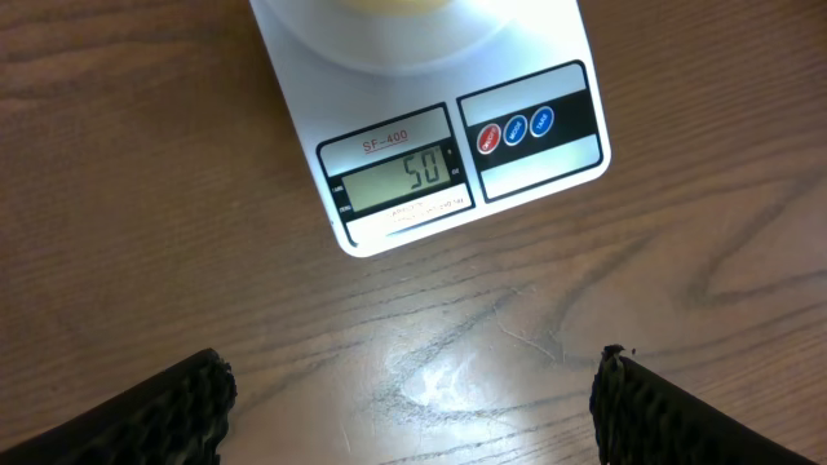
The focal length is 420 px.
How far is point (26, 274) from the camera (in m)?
0.22
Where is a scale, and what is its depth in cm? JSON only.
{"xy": [449, 120], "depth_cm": 20.7}
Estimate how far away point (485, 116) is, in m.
0.21
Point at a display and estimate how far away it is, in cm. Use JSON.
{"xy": [415, 172], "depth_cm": 21.1}
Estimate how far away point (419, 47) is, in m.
0.19
